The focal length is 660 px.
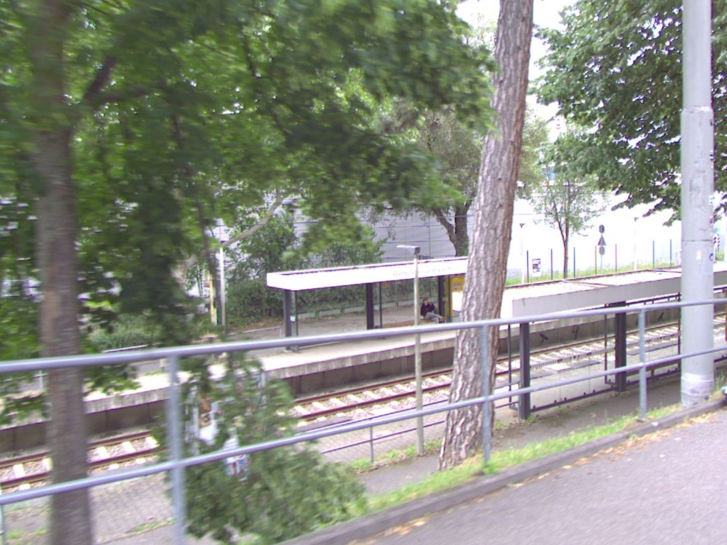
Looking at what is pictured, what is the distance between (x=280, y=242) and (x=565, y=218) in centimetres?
1816

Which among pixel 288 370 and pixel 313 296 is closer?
pixel 288 370

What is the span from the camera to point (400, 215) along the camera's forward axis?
40.2m

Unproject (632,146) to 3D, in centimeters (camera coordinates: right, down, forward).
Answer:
(644, -291, 1581)

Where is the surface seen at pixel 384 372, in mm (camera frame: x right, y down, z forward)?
(762, 3519, 24251)

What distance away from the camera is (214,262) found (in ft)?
14.6

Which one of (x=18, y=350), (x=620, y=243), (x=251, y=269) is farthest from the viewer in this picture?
(x=620, y=243)

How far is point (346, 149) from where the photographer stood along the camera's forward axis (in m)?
3.91

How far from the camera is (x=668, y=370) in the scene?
722 inches

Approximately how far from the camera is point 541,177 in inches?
1486

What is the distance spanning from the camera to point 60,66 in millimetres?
3231

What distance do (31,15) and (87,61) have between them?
1.48 meters

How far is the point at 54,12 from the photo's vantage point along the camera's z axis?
178 cm

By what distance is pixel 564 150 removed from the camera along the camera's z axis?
1474 centimetres

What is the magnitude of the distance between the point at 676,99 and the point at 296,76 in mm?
13689

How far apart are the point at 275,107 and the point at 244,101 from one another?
177mm

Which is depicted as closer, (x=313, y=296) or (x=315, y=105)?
(x=315, y=105)

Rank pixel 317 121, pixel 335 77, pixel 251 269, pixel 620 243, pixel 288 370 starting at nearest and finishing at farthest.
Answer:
pixel 335 77 < pixel 317 121 < pixel 288 370 < pixel 251 269 < pixel 620 243

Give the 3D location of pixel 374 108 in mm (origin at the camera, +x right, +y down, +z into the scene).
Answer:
(65, -955, 3966)

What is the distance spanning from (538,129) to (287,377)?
64.2 ft

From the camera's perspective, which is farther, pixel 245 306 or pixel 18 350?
pixel 245 306

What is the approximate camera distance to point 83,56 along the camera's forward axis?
3152mm

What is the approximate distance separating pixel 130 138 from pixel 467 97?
176cm
